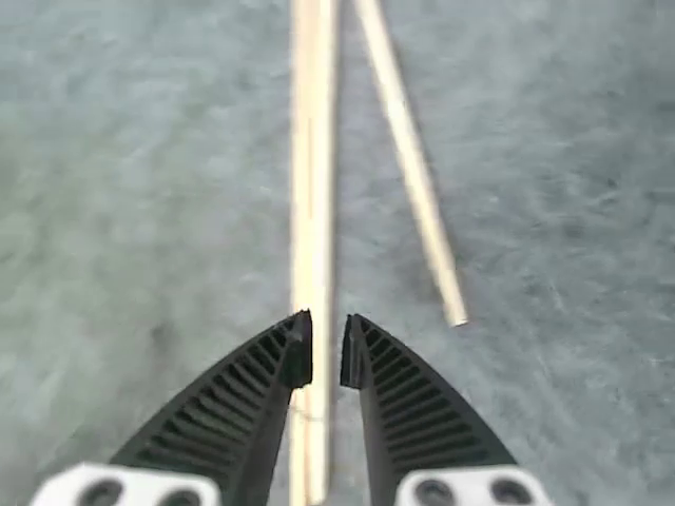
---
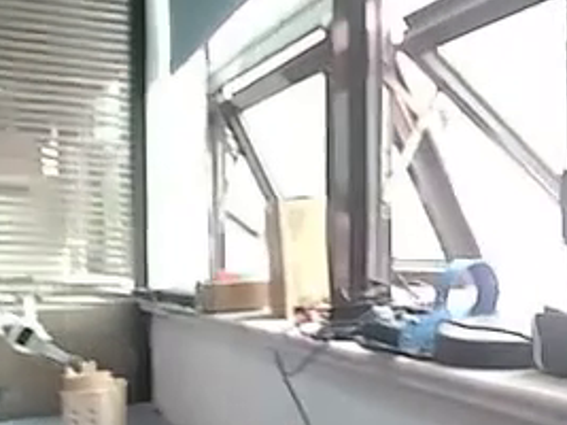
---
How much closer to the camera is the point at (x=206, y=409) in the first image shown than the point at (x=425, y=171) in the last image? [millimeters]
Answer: 1397 mm
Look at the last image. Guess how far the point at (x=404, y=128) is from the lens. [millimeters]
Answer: ~1558 mm
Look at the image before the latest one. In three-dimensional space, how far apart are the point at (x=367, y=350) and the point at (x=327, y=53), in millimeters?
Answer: ~105 mm
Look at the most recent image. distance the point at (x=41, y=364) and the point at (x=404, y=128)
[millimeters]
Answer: ~1110 mm
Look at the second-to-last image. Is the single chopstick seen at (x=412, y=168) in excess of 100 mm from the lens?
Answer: yes
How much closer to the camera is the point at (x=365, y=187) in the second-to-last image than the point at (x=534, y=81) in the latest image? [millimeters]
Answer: 1090 mm
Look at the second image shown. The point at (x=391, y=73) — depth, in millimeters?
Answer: ~1601 mm
